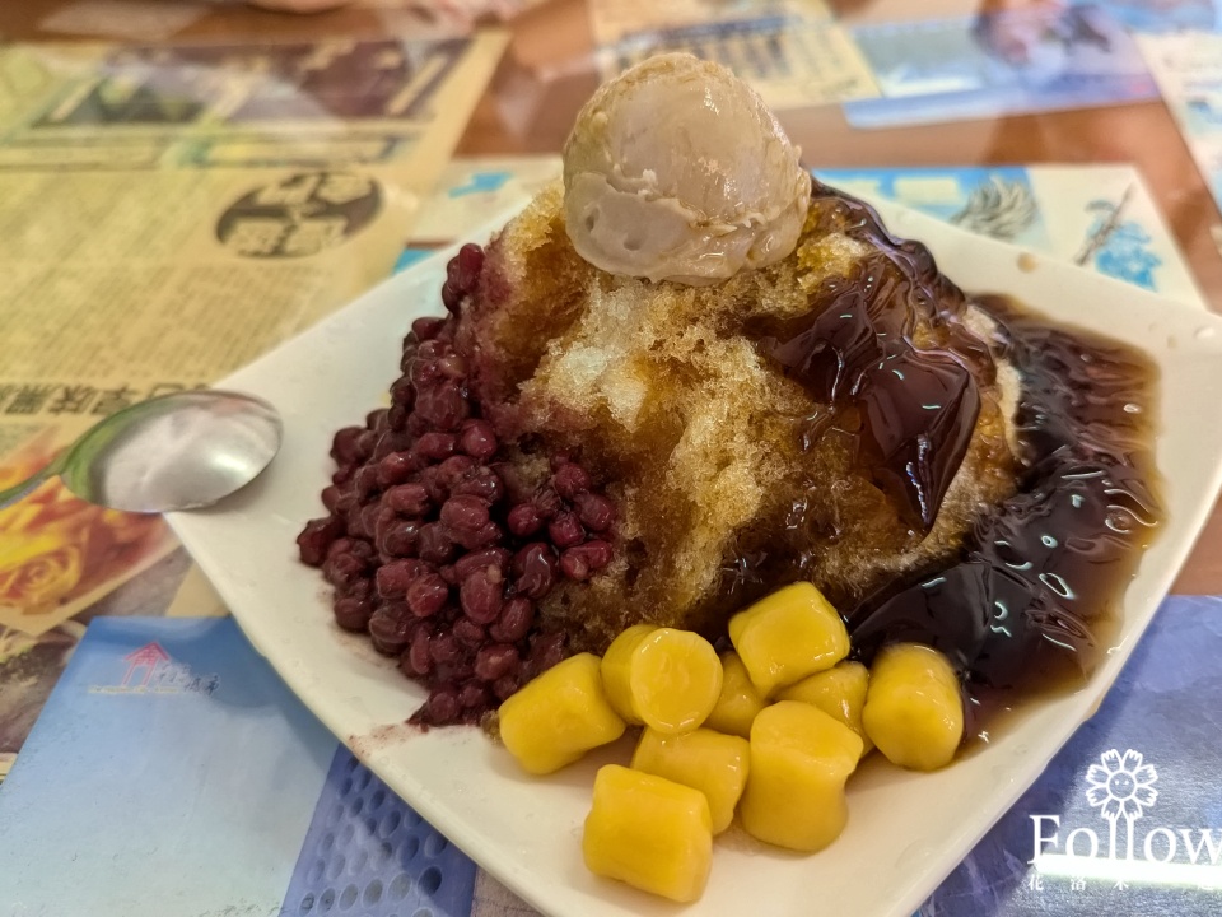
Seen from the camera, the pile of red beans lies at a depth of 22 cm.
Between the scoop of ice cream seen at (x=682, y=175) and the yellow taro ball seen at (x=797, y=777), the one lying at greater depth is the scoop of ice cream.
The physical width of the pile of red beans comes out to 7 cm.
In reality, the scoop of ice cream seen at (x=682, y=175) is 5 cm wide.
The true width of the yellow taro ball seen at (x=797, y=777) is 2 cm.
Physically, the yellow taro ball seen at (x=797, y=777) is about 3 cm in length.
